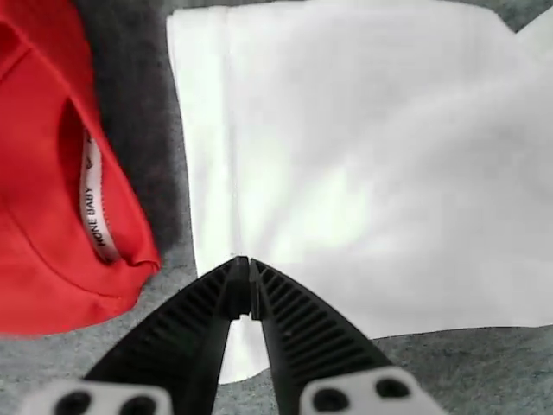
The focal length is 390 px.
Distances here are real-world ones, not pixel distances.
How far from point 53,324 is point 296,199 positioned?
119 millimetres

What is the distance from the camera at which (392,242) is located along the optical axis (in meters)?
0.181

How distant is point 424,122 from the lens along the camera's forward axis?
0.532 ft

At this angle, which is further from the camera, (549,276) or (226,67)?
(549,276)

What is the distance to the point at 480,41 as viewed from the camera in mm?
152

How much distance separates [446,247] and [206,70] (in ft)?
0.434

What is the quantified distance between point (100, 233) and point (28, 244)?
26 mm

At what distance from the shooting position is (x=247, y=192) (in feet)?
0.567

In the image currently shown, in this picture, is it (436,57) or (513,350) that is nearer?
(436,57)

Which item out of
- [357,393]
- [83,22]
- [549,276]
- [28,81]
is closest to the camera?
[357,393]

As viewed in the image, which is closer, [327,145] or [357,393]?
[357,393]

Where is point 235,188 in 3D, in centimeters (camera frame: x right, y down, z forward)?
(-1.4, -0.7, 17.2)

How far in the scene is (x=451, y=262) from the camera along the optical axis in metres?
0.185

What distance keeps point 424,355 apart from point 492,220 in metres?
0.080

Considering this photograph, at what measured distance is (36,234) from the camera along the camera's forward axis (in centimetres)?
15.3

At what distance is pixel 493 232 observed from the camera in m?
0.180

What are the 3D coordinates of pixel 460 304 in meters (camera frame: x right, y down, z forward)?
(0.096, 0.049, 0.194)

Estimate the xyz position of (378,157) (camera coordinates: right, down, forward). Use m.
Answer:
(0.048, -0.020, 0.167)

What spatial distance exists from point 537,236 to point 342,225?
9.0 centimetres

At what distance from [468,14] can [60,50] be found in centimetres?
14.4

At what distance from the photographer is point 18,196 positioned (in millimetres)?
138

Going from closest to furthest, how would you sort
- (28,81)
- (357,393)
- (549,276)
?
1. (357,393)
2. (28,81)
3. (549,276)

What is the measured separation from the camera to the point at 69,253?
15.9cm
